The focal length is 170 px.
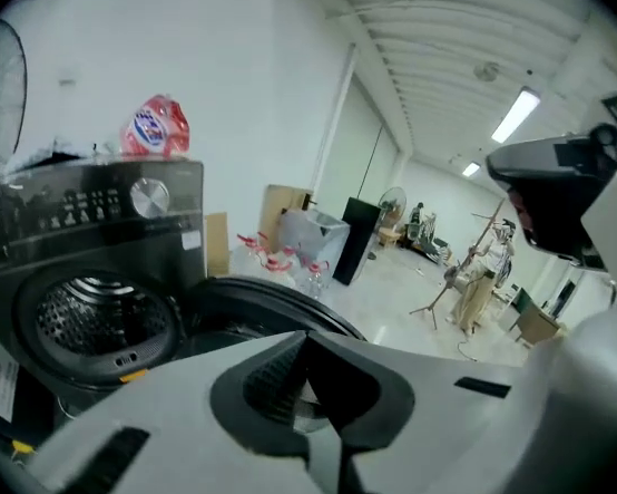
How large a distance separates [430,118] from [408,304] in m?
3.290

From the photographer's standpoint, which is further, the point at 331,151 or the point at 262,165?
the point at 331,151

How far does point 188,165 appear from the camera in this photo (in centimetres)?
25.6

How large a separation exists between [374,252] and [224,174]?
10.870 ft

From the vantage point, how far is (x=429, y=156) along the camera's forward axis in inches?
151.10

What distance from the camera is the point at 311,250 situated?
55.50 inches

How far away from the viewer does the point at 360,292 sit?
2.082m

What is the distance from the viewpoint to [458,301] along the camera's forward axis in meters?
1.926

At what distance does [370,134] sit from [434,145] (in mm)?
2087

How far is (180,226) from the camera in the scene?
0.941ft

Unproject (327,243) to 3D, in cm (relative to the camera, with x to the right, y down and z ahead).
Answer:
(16.7, -2.9, 142.8)

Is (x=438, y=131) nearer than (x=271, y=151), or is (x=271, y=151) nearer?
(x=271, y=151)

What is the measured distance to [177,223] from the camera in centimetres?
27.8

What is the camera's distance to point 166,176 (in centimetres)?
22.9

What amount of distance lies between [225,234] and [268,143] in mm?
773

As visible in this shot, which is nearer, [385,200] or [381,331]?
[381,331]

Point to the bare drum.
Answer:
(94, 316)

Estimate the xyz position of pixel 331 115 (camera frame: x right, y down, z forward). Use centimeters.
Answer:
(24.2, -136.7, 148.1)
